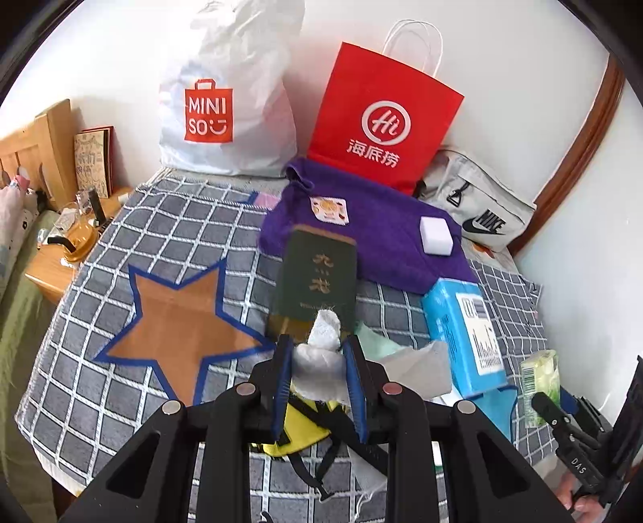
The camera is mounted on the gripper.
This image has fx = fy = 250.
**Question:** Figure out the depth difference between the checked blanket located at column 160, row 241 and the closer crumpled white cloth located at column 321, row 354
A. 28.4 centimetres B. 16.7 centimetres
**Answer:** B

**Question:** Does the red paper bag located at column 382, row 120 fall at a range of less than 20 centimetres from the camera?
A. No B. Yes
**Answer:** A

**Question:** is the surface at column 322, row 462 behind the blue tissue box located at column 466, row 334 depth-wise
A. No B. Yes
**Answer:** A

